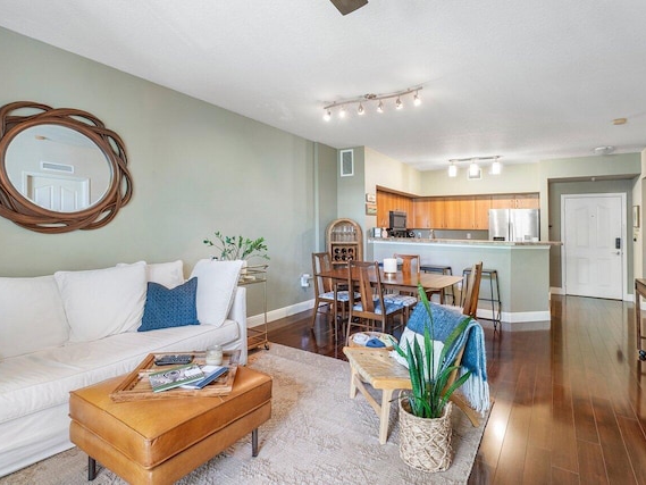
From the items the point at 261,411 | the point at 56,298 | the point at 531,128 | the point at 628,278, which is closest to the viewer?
the point at 261,411

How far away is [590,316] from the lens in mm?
4872

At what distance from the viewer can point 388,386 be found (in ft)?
6.21

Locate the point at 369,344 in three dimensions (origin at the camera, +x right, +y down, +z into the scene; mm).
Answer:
(344, 749, 2498)

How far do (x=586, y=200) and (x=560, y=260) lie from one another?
1.21 metres

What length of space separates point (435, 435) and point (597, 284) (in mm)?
6358

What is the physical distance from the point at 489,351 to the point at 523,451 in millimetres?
1680

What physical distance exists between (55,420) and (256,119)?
3.54m

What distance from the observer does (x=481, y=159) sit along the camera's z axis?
618 cm

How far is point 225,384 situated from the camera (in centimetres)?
178

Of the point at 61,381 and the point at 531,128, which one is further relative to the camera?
the point at 531,128

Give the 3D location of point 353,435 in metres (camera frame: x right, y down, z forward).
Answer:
(0.19, 1.17, 2.07)

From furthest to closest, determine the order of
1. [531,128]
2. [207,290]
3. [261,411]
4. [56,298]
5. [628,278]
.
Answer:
[628,278] → [531,128] → [207,290] → [56,298] → [261,411]

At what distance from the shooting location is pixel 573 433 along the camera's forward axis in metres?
2.05

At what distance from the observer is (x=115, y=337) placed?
2.53 m

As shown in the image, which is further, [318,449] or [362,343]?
[362,343]

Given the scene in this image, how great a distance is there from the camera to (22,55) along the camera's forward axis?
2545mm

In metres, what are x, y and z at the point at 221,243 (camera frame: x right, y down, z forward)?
(-1.15, 0.01, 3.96)

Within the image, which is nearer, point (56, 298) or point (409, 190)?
point (56, 298)

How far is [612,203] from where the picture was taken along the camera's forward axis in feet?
19.9

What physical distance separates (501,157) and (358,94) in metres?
3.80

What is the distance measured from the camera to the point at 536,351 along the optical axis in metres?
3.46

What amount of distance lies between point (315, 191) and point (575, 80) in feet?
11.2
